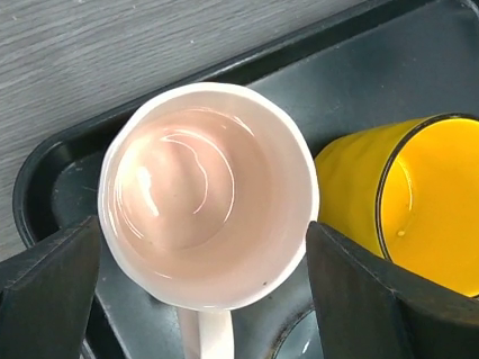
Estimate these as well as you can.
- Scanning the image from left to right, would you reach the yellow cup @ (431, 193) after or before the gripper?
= after
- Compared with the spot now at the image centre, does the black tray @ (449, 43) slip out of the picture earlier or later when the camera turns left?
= earlier
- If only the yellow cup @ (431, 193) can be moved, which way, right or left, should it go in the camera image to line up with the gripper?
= left
